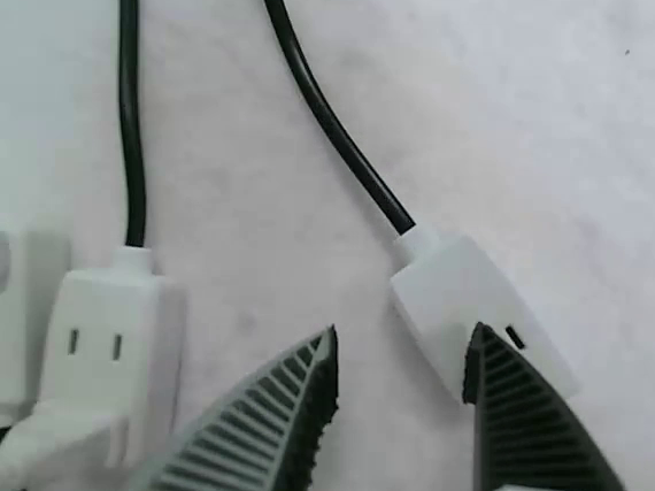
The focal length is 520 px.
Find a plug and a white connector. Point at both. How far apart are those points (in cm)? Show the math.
Plug: at (35, 252), depth ≈ 14.2 cm
White connector: at (448, 289), depth ≈ 14.0 cm
Offset in the image plane ≈ 11.2 cm
Depth offset = 14.2 − 14.0 = 0.2 cm
Straight-line distance = √(offset in the image plane² + depth offset²) = √(11.2² + 0.2²) = 11.2 cm
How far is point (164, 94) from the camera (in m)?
0.151
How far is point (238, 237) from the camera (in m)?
0.153
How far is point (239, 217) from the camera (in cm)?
15.2
